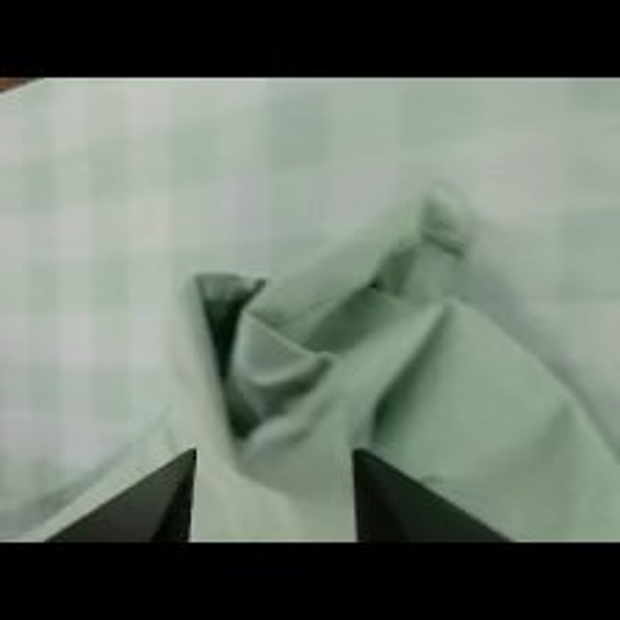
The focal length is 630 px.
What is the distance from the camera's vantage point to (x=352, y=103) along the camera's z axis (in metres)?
0.322

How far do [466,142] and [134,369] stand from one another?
25.6 cm

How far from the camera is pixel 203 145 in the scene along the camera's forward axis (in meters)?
0.380

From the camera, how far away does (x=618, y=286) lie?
0.263 m

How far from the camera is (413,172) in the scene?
30.7cm

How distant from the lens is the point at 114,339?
441 mm

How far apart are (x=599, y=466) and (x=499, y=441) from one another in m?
0.040

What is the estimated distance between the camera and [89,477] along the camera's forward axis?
47.1 cm

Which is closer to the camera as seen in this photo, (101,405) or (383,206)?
(383,206)

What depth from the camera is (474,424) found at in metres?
0.290

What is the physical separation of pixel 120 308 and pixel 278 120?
0.554 ft

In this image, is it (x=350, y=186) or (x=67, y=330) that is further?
(x=67, y=330)

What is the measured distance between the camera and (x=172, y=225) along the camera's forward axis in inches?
15.72

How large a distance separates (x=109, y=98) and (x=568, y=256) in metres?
0.306

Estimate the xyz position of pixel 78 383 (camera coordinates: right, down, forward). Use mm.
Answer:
(-140, 29, 468)

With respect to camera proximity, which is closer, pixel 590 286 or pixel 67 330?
pixel 590 286

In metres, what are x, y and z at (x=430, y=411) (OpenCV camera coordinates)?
(0.076, 0.031, 0.299)

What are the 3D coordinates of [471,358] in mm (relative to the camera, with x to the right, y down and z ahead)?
(92, 6, 289)

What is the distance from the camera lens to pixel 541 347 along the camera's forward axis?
0.282 metres

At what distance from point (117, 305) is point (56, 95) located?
0.159m

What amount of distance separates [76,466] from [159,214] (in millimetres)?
205
